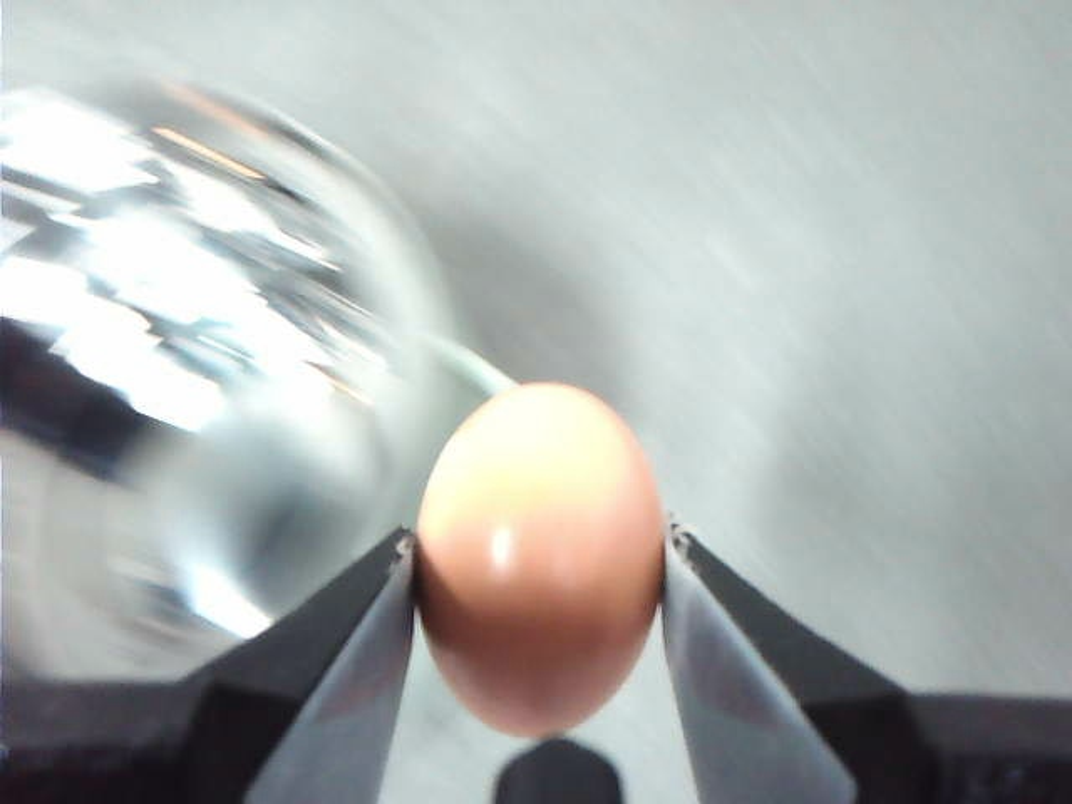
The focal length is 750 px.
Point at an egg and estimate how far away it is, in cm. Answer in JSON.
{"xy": [541, 511], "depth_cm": 11.0}
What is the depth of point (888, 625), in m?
0.298
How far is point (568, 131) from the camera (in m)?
0.438
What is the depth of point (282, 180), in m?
0.270
